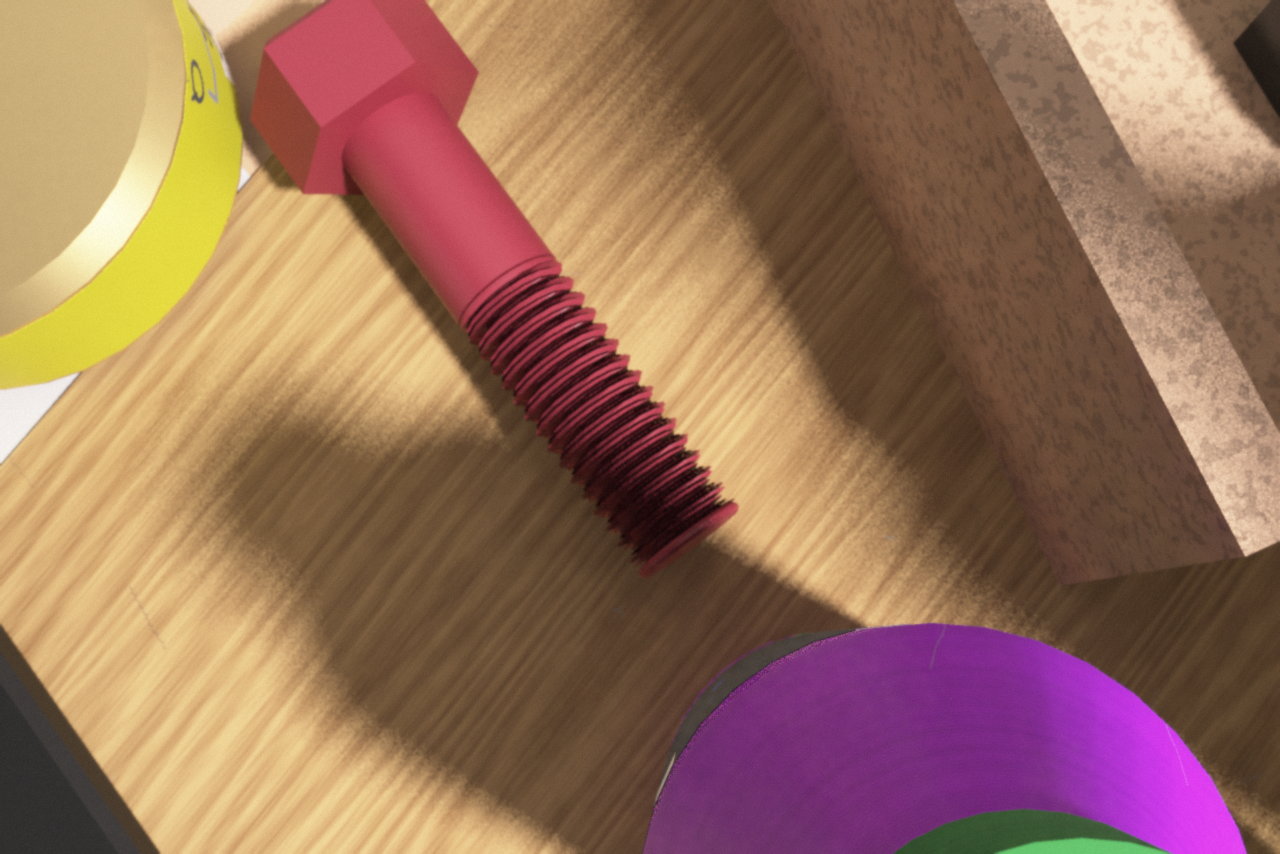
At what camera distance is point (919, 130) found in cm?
18.8

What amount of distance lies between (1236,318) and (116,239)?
7.20 inches

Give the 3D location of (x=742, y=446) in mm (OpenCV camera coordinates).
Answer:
(18, 3, 224)

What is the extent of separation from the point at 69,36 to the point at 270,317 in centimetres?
5.5

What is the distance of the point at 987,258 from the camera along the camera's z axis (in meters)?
0.183

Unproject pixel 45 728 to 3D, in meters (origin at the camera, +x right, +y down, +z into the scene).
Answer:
(-0.097, 0.049, 0.213)

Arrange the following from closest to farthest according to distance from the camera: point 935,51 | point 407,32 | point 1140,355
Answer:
point 1140,355 → point 935,51 → point 407,32

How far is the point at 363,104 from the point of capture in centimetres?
20.6

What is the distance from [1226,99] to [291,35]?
0.520ft

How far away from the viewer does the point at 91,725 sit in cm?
22.1

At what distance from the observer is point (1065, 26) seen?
0.757ft

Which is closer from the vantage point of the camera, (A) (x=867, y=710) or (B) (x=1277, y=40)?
(A) (x=867, y=710)

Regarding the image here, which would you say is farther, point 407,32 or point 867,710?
point 407,32

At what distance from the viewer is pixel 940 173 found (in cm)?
18.7

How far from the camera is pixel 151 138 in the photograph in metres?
0.202

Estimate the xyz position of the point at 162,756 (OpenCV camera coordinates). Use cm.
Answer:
(-8.0, 5.5, 22.0)

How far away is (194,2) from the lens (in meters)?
0.244

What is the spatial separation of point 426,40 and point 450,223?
0.105 feet

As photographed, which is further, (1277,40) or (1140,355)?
(1277,40)

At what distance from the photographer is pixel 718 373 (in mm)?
226

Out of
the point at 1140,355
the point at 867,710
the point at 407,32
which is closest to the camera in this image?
the point at 867,710

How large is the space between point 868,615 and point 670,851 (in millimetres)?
112

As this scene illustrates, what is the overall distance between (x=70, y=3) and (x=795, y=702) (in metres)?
0.165
